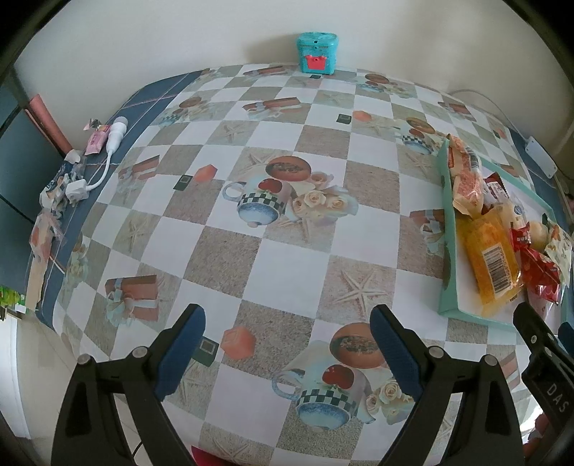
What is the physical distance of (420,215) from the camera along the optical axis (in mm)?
212

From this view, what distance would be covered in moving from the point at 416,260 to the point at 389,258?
0.030 meters

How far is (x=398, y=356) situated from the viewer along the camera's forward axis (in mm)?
74

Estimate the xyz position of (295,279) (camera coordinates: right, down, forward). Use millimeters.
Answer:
(8, 30, 197)

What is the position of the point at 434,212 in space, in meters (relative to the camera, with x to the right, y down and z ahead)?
(0.172, -0.040, 0.212)

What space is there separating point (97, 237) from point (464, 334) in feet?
1.575

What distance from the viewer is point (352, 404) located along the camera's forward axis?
146 millimetres

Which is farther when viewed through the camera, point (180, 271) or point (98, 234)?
point (98, 234)

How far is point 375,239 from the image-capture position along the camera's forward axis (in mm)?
205

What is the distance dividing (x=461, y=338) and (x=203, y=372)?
251 mm

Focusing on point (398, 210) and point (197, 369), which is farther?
point (398, 210)

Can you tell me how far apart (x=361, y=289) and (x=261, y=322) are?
9.3cm

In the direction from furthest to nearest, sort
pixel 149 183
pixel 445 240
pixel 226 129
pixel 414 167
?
pixel 226 129 → pixel 149 183 → pixel 414 167 → pixel 445 240

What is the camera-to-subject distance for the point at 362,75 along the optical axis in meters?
0.352

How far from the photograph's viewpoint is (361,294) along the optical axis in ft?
0.610

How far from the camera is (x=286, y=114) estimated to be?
0.973 ft

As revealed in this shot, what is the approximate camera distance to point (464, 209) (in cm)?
17.8
